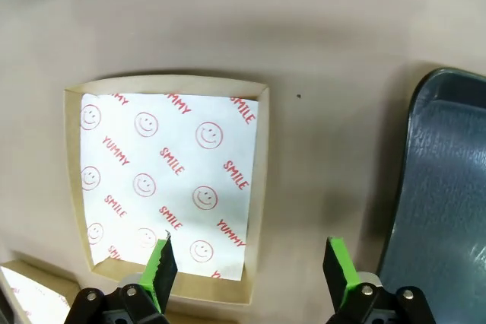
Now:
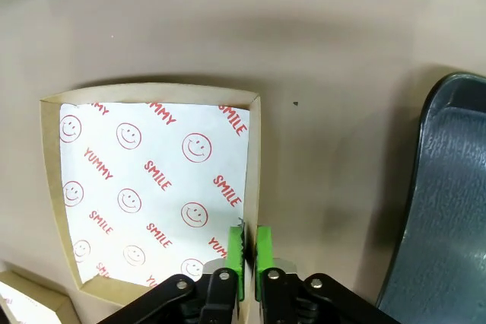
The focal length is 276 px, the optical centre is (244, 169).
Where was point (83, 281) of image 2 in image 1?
[95, 262]
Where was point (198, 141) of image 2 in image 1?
[210, 130]
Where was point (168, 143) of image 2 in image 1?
[183, 131]
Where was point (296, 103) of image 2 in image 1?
[299, 96]
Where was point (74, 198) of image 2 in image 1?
[91, 183]
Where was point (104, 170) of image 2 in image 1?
[121, 156]
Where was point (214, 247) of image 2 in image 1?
[222, 228]
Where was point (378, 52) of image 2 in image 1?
[372, 51]
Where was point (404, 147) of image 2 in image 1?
[396, 137]
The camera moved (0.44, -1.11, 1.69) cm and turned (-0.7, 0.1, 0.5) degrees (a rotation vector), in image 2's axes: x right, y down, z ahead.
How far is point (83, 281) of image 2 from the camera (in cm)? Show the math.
Match in image 1: (95, 262)
Lens distortion: too large to triangulate
Depth by eye ≈ 18.6 cm
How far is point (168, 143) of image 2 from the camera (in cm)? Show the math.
Match in image 1: (183, 131)
Lens distortion: small
Corrected for the turn = (183, 131) rotated by (0.7, -0.1, -0.5) degrees = (182, 128)
Shift in y = 128 − 143 = -15 px
Pixels from centre = 128 − 169 = -41 px
Depth = (focal length × move down − pixels from centre × move ahead) ÷ shift = (276 × (-1.11) − (-41) × 1.69) ÷ (-15) = (-306.36 − (-69.29)) ÷ (-15) = -237.07 ÷ (-15) = 15.8 cm
